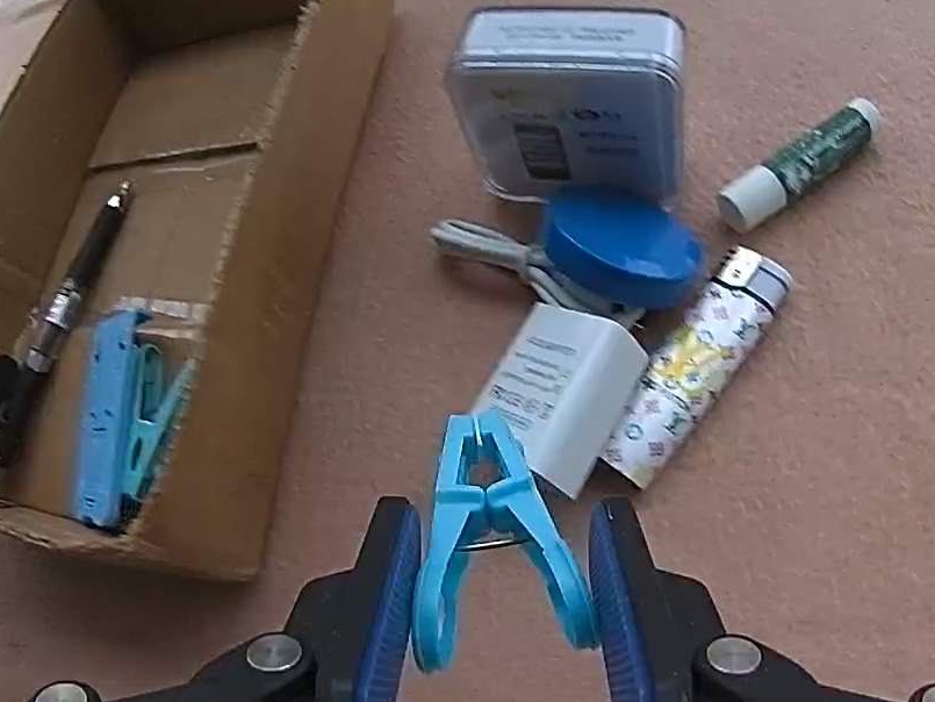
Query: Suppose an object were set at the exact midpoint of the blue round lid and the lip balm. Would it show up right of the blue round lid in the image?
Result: Yes
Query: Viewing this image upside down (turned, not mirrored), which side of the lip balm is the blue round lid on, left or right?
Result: Right
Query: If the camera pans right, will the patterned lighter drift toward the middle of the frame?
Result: Yes
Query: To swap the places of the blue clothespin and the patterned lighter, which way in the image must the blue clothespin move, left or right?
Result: Right
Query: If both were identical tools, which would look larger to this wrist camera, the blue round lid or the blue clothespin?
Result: The blue clothespin
